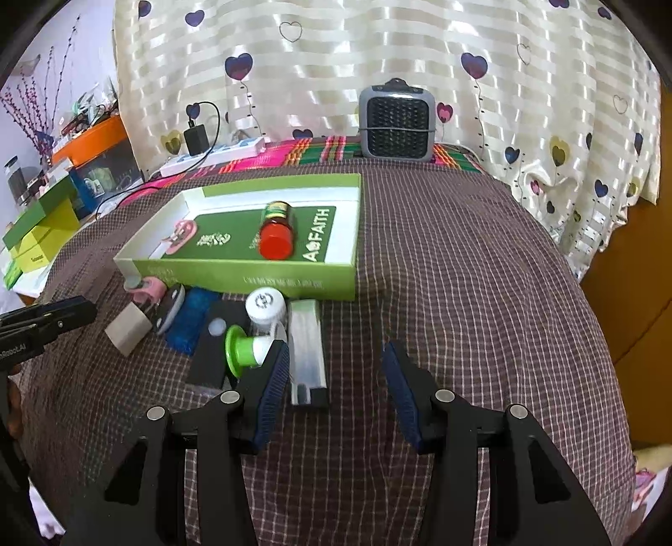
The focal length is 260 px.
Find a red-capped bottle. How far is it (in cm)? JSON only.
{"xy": [276, 236], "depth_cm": 20.1}
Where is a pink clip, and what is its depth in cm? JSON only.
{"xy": [181, 236], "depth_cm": 25.7}
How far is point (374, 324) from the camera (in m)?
0.169
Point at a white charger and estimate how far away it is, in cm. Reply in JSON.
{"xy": [128, 327], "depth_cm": 15.8}
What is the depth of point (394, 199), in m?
0.290
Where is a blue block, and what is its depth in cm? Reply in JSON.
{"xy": [189, 319], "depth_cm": 16.5}
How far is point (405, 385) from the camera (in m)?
0.085
